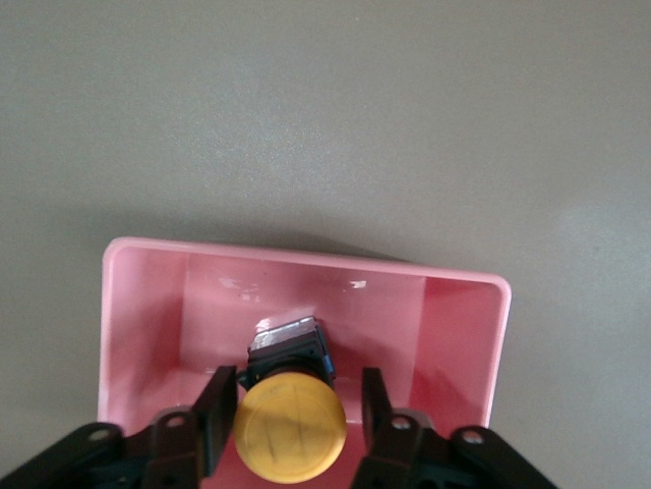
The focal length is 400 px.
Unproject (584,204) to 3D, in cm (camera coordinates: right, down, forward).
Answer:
(14.1, -2.3, 21.5)

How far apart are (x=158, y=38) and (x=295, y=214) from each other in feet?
0.354

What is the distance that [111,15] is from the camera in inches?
7.35

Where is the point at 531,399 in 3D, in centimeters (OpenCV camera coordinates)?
(11.8, 8.9, 22.6)

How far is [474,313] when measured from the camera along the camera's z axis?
166 mm

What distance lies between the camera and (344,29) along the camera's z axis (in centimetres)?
19.5

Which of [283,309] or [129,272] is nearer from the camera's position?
[129,272]

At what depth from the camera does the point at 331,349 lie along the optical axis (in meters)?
0.212

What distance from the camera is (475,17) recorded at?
0.200 meters

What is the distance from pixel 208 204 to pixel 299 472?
12.9 cm

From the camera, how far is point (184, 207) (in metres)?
0.199

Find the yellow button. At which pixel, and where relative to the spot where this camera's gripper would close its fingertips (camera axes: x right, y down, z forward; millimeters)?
(291, 426), offset (-1, 0, -33)

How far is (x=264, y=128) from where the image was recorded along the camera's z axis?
19.8 cm

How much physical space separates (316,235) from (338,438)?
0.335ft

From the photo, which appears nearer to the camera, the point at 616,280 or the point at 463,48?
the point at 463,48

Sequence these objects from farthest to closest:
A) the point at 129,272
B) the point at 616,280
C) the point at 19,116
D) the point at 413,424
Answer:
the point at 616,280 → the point at 19,116 → the point at 129,272 → the point at 413,424

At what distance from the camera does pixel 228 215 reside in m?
0.201

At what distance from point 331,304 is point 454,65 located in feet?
0.456
